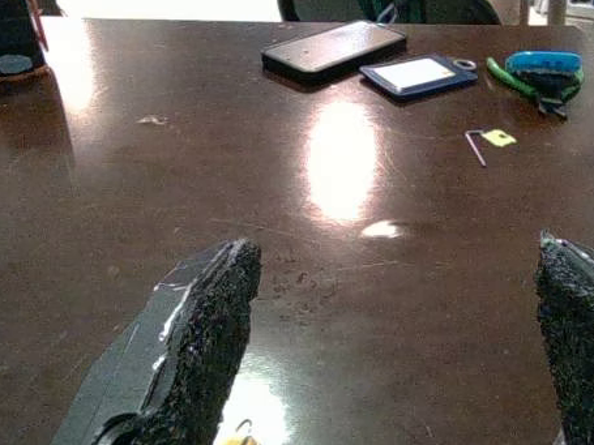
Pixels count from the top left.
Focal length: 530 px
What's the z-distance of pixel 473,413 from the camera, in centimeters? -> 23.7 centimeters.
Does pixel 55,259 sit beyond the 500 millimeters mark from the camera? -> Nope.
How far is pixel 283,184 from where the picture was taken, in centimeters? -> 38.4 centimeters.
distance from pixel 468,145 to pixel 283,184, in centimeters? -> 16.2 centimeters.
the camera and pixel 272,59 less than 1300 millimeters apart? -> Yep.
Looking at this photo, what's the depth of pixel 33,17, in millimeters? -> 505 millimeters.
